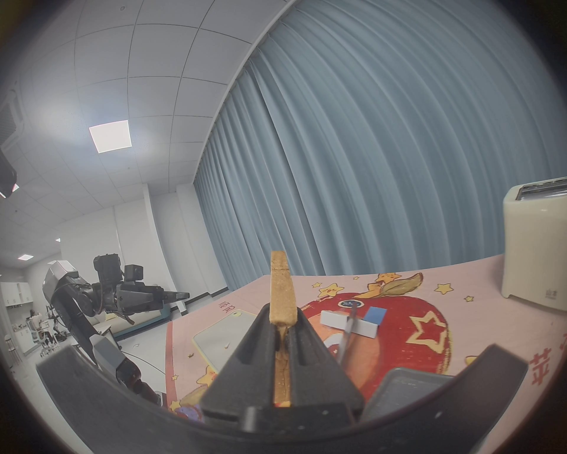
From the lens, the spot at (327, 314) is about 0.28 meters away.
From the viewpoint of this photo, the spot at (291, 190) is 1.19 meters away.
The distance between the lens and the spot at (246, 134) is 1.49 meters.
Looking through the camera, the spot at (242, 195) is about 1.80 meters away.
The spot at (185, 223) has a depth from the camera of 3.36 meters.
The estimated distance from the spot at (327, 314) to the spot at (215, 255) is 3.70 meters.
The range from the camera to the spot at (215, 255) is 3.51 meters.
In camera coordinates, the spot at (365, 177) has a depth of 0.79 meters.
